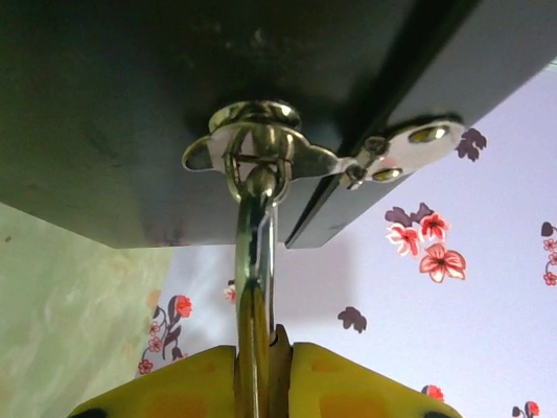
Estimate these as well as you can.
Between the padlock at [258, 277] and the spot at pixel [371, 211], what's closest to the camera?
padlock at [258, 277]
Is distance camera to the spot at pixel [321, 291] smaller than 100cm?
yes
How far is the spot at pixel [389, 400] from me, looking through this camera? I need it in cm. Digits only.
7.0
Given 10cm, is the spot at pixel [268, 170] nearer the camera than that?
yes
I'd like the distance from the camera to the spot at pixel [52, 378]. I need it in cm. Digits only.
25.0
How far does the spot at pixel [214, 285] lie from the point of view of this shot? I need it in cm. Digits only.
58.1
